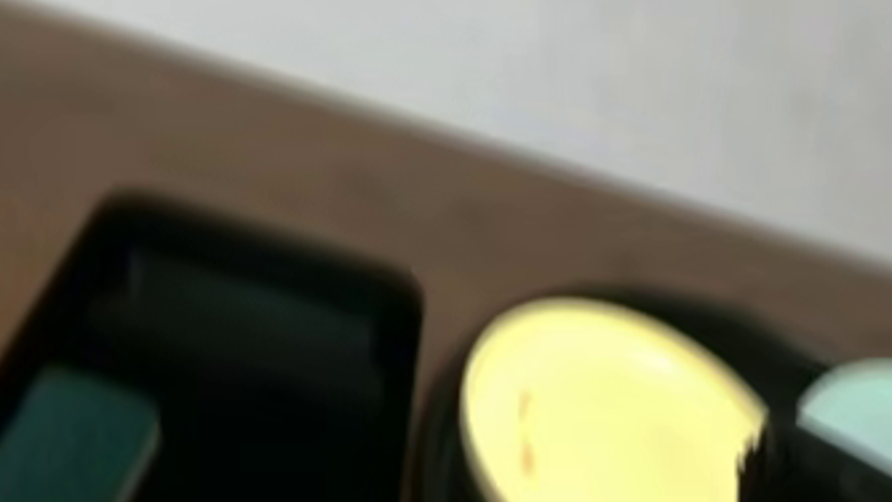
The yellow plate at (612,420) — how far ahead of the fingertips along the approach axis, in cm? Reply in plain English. In the gripper's forward direction, the gap from the tips to the yellow plate at (612,420) measures 29.9 centimetres.
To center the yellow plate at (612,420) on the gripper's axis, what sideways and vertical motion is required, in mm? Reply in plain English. To line the gripper up with the yellow plate at (612,420) in its own frame, it should move 157 millimetres right and 273 millimetres down.
